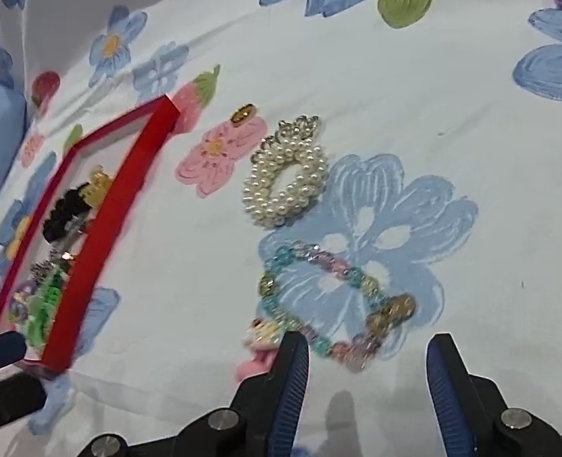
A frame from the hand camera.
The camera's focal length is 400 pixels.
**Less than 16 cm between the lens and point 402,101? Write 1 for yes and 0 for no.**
0

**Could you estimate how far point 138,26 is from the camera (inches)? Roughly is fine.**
About 21 in.

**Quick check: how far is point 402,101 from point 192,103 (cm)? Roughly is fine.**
About 24 cm.

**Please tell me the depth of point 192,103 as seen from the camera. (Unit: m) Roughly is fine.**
About 0.39 m.

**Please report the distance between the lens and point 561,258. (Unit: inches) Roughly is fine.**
About 5 in.

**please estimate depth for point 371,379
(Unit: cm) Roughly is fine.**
About 14 cm.

